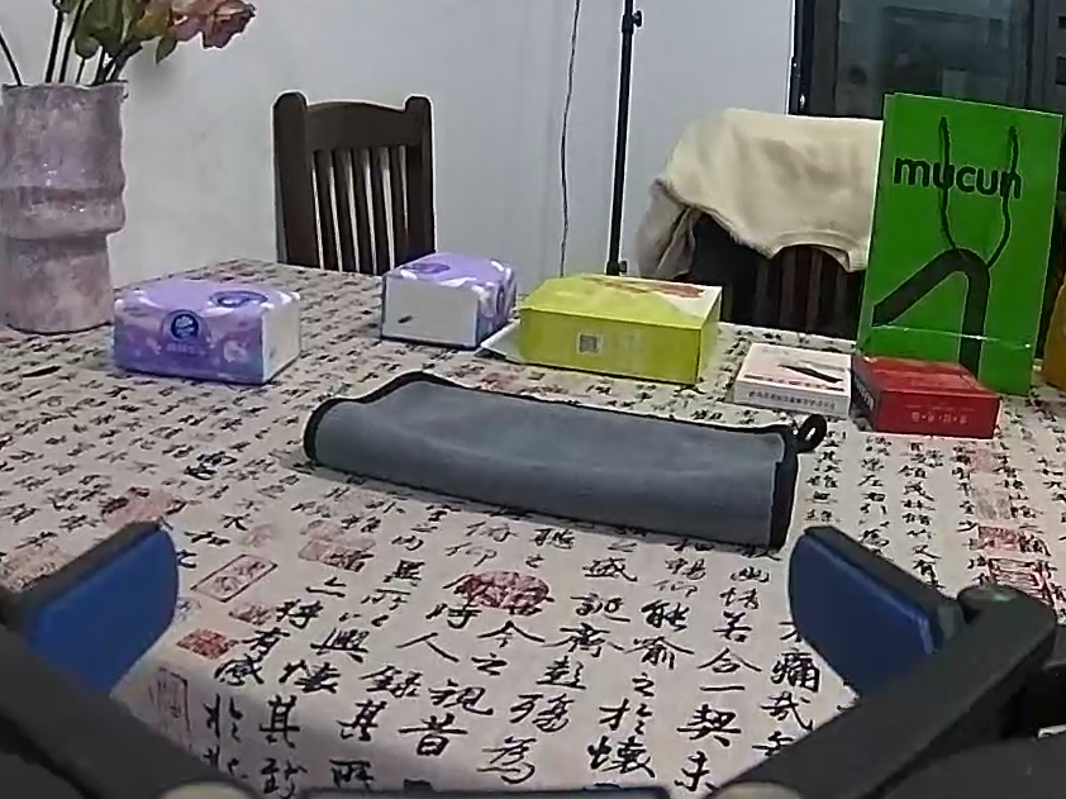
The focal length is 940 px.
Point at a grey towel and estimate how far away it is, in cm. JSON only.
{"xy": [431, 434], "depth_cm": 57.9}
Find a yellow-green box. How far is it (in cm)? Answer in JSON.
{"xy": [607, 326], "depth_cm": 81.1}
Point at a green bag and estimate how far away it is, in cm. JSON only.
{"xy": [965, 171], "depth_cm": 78.2}
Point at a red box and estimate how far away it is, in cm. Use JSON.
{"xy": [902, 394], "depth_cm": 68.6}
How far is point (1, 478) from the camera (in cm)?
51.8
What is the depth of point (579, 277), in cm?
95.2
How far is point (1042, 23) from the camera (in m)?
1.971
